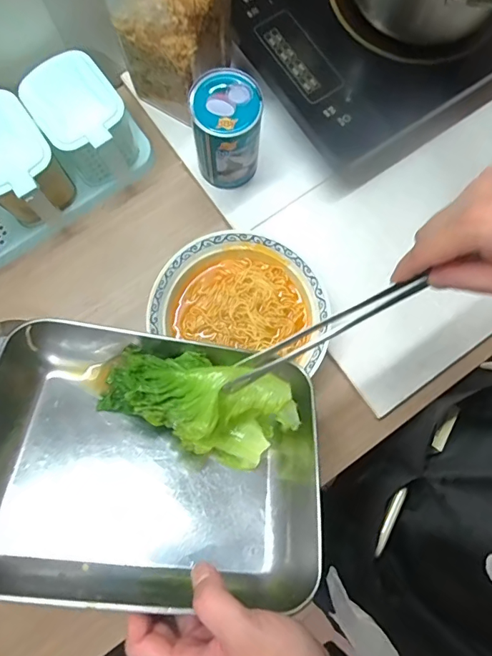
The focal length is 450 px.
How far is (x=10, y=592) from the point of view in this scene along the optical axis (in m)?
0.27

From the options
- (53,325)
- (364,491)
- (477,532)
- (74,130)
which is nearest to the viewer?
(477,532)

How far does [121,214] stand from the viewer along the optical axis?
1.851 ft

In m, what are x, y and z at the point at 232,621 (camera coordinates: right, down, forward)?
(-0.008, 0.175, 0.268)

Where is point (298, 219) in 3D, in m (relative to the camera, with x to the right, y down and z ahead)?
(0.065, -0.134, 0.551)

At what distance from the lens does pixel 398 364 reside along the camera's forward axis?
0.51 meters

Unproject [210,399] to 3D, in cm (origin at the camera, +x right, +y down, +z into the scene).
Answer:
(-2.7, 5.5, 34.8)

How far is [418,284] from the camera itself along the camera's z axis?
32.0 centimetres

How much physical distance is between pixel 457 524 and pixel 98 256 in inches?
18.40

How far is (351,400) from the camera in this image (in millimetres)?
527

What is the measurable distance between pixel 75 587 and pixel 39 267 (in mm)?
372

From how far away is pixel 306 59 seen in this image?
20.37 inches

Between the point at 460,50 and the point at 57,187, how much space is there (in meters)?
0.48

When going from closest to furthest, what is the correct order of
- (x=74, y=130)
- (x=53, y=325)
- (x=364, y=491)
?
(x=53, y=325) < (x=74, y=130) < (x=364, y=491)

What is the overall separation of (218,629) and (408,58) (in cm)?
58.5

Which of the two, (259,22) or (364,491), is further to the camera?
(364,491)

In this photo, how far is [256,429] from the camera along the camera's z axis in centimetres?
39.4

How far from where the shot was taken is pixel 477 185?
26.8cm

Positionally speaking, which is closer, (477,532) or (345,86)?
(477,532)

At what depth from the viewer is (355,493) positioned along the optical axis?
60.5 cm

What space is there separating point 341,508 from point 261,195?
1.408 feet

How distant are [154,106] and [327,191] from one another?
0.24m
